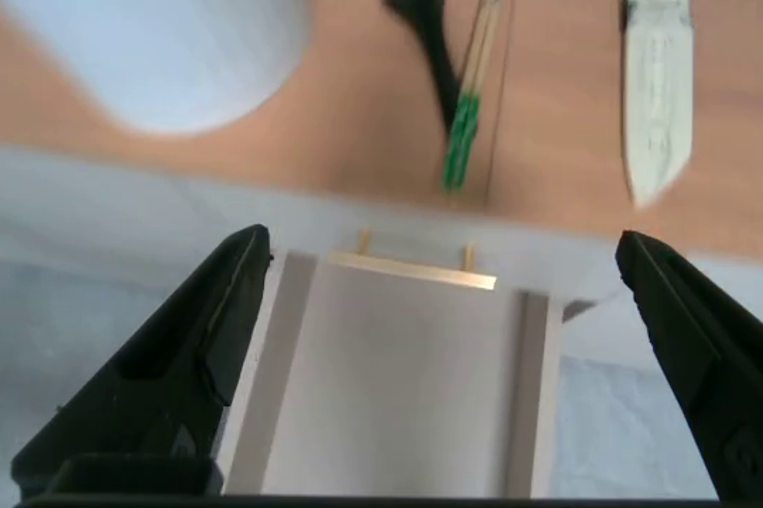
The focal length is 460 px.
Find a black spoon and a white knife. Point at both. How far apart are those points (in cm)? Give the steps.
Black spoon: pixel (431, 34), depth ≈ 32.2 cm
White knife: pixel (656, 98), depth ≈ 31.4 cm
Offset in the image plane ≈ 16.0 cm
Depth offset = 32.2 - 31.4 = 0.8 cm
Straight-line distance = √(offset in the image plane² + depth offset²) = √(16.0² + 0.8²) = 16.0 cm
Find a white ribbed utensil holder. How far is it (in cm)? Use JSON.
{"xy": [174, 57], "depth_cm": 21.8}
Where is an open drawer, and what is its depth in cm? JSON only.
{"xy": [401, 381], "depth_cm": 64.6}
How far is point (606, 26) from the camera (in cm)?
35.7
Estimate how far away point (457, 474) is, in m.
0.610
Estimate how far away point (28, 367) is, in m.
1.027
